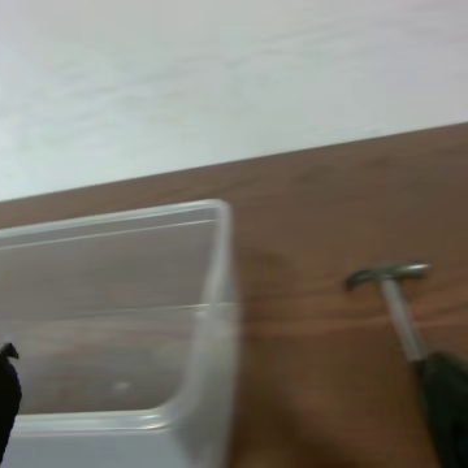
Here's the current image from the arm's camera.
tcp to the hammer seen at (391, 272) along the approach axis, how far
23.3 centimetres
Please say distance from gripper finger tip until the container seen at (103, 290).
30.2 centimetres
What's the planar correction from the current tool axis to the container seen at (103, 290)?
10.3 centimetres left / 13.4 centimetres down
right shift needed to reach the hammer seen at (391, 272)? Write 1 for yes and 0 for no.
1
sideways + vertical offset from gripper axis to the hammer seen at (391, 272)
14.4 centimetres right / 10.4 centimetres down
